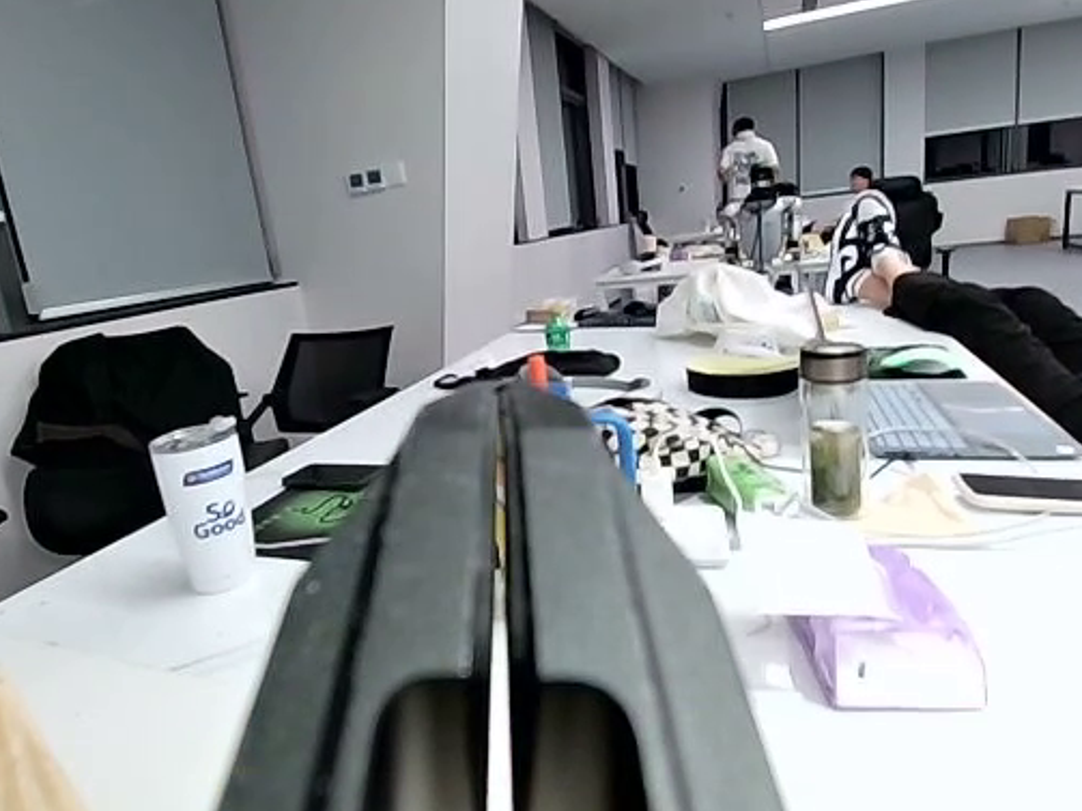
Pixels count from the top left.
To shift a zoomed-in viewing window from the white tumbler near 201,476 over to the purple tissue pack near 913,661, would the window move right or left? right
Seen from behind a backlit sign showing this photo, does the purple tissue pack near 913,661 appear to the right or left of the white tumbler near 201,476? left
With y growing downward, would a filter keeping objects whose y is greater than the y of the white tumbler near 201,476 keep the purple tissue pack near 913,661? yes
If a radar at the camera scanned the scene, which of the purple tissue pack near 913,661 or the white tumbler near 201,476 would give the longer echo delay? the white tumbler
After applying np.flipud to the image, which would appear lower, the purple tissue pack near 913,661 or the white tumbler near 201,476? the white tumbler
